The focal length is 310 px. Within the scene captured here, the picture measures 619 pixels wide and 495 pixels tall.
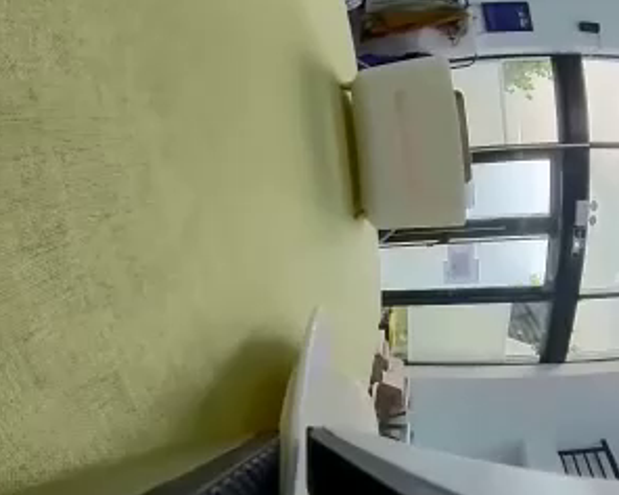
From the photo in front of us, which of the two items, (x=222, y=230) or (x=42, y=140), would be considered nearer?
(x=42, y=140)

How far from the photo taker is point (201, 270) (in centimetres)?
11.6

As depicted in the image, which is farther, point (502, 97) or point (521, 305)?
point (521, 305)

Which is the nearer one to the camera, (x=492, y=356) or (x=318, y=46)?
(x=318, y=46)

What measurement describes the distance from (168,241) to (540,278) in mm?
4136

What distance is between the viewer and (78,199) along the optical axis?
7.0 centimetres

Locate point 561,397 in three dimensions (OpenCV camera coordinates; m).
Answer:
(3.162, 1.789, 3.093)

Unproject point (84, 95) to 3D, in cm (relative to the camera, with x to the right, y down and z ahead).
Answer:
(-6.0, -4.3, 7.1)

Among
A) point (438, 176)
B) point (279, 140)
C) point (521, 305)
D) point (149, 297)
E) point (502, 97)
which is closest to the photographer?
point (149, 297)

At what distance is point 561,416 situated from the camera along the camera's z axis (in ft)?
10.281

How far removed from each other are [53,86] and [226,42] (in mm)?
99

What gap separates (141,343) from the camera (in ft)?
0.283

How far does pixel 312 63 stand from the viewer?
0.885 ft

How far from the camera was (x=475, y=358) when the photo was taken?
3.655 metres

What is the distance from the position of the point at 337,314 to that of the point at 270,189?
16.1 cm

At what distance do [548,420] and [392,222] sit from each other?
4.670 meters

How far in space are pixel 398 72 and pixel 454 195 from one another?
0.162 metres

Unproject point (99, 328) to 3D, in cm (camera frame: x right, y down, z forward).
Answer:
(-5.7, 2.1, 7.4)

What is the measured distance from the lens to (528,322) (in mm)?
3357

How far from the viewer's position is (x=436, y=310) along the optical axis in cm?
363.7

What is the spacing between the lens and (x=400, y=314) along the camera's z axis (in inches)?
148.47

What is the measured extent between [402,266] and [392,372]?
1224 mm

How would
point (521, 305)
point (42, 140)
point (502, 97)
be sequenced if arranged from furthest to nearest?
point (521, 305) → point (502, 97) → point (42, 140)
